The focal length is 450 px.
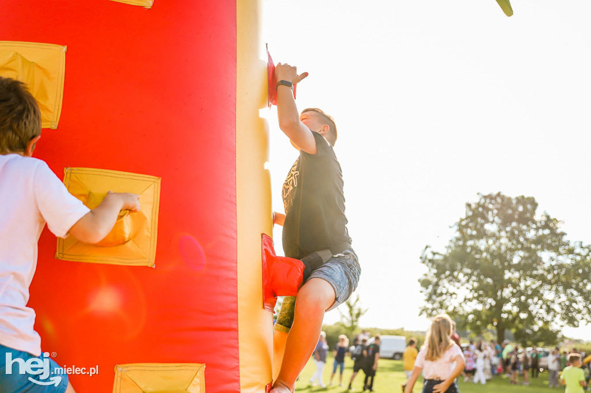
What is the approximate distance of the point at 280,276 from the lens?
268cm

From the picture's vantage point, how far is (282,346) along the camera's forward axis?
2.99 m

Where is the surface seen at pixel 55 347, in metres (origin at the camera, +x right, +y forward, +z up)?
(-1.04, 1.96, -0.66)

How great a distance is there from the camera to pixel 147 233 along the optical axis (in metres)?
2.17

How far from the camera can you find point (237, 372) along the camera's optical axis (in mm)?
2314

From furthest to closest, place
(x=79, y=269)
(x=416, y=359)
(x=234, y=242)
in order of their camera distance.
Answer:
(x=416, y=359) → (x=234, y=242) → (x=79, y=269)

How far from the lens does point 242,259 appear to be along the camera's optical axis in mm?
2510

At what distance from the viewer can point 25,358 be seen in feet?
5.11

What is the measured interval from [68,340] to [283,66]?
2.05 metres

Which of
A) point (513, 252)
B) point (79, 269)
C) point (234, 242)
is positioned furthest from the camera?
point (513, 252)

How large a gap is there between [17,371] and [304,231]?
171cm

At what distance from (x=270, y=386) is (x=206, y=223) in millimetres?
1009

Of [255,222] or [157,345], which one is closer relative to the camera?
[157,345]

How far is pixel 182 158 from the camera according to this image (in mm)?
2348

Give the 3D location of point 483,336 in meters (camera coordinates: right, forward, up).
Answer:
(16.06, 38.72, -11.93)

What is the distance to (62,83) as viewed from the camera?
2.25m

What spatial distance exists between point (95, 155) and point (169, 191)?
0.38 meters

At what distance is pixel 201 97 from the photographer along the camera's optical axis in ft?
8.20

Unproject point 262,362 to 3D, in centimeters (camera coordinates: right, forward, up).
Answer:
(-18, 257, -94)

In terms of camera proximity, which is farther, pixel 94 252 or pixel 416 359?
pixel 416 359

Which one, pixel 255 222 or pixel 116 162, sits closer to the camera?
pixel 116 162

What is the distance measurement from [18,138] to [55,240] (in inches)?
20.7

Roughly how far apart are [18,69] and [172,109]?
74cm
